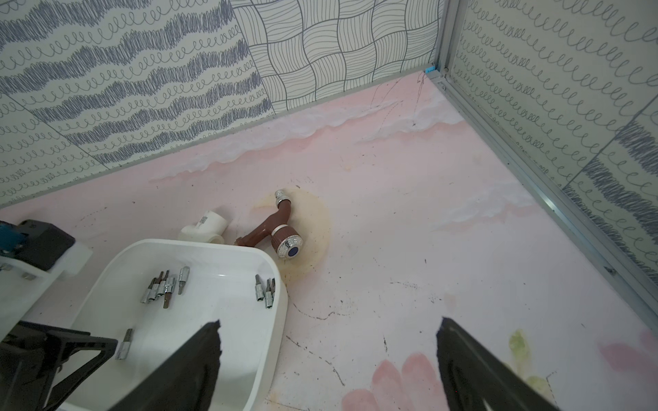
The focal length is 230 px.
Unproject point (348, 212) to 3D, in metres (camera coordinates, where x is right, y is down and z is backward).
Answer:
(0.034, 0.016, -0.349)

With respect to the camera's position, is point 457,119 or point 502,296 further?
point 457,119

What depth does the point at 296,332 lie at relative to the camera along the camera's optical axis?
0.910 feet

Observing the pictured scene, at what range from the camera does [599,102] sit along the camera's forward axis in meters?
0.278

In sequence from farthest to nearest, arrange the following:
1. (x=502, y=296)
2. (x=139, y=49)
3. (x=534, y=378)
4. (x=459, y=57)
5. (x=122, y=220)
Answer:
(x=459, y=57)
(x=122, y=220)
(x=139, y=49)
(x=502, y=296)
(x=534, y=378)

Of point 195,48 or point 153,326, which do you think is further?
point 195,48

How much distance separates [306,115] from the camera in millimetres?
486

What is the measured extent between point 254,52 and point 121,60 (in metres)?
0.223

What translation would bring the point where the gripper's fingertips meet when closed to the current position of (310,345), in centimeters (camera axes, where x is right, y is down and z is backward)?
(-1.8, 10.6, -17.3)

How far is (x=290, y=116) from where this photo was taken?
49.2cm

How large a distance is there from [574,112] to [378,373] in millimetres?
399

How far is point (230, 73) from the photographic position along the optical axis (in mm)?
450

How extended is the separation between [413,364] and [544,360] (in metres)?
0.123

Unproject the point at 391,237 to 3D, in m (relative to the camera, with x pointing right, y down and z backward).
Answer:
(0.090, 0.047, -0.316)

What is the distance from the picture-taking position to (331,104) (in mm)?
492

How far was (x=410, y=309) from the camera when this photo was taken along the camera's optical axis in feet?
0.879

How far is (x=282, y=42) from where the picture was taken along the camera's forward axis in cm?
43.2

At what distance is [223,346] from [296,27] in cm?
48.4

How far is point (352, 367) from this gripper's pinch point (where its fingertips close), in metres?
0.196

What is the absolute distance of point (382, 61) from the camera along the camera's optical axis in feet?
1.654

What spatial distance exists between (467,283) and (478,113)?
31.5cm

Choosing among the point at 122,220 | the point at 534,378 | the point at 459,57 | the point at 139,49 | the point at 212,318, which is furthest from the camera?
the point at 459,57

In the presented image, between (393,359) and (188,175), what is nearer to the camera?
(393,359)

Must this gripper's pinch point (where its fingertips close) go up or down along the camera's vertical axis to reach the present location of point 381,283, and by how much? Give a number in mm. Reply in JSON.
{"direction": "down", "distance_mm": 46}

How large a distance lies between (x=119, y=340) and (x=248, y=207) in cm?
23.1

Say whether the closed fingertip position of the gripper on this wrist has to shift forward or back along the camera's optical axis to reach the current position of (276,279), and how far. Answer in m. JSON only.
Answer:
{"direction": "forward", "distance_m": 0.150}

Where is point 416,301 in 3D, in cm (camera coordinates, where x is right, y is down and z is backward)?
(10.7, 11.1, -27.1)
